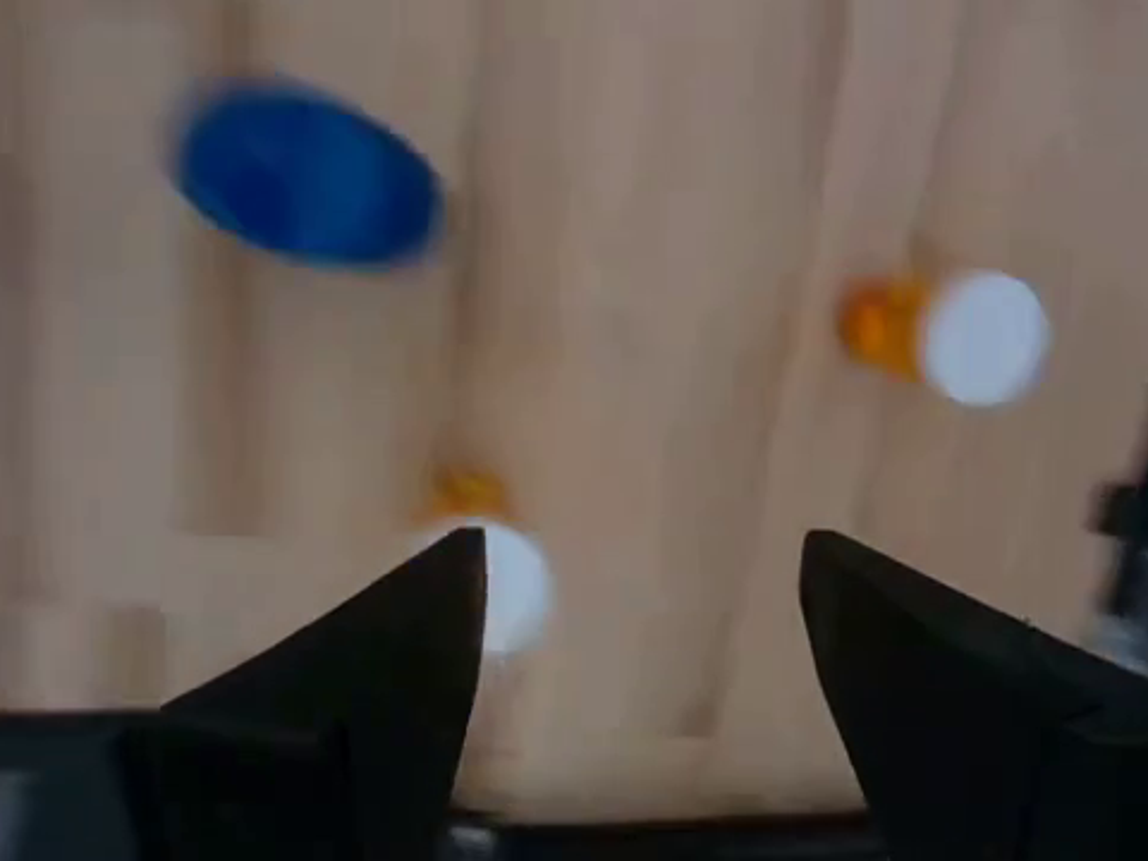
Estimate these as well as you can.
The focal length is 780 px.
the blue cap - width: 3.9 centimetres
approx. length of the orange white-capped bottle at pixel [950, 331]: 7.8 centimetres
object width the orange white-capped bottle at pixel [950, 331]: 3.9 centimetres
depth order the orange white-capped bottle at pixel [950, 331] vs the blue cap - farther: the orange white-capped bottle
